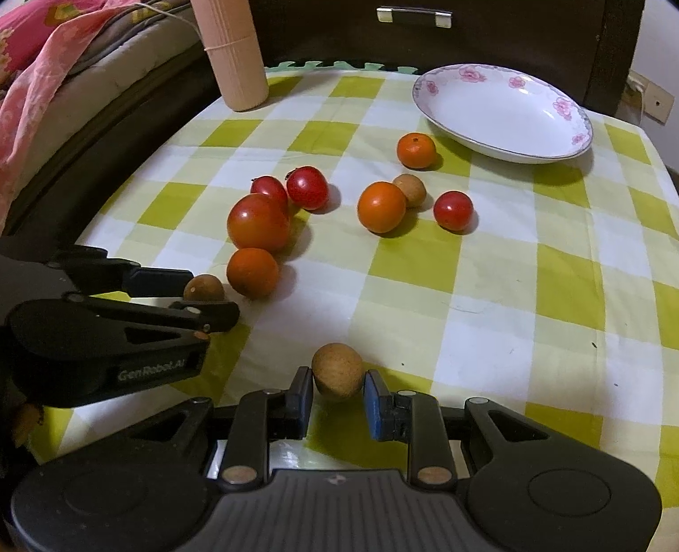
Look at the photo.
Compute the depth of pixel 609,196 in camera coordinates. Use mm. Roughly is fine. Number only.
226
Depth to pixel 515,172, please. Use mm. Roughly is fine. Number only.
254
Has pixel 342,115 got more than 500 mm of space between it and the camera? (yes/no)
no
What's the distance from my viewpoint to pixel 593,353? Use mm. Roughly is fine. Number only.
162
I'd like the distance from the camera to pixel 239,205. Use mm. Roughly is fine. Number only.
212
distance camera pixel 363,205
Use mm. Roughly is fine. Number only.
223
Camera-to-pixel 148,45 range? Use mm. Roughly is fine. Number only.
291
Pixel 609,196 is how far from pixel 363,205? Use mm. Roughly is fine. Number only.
236
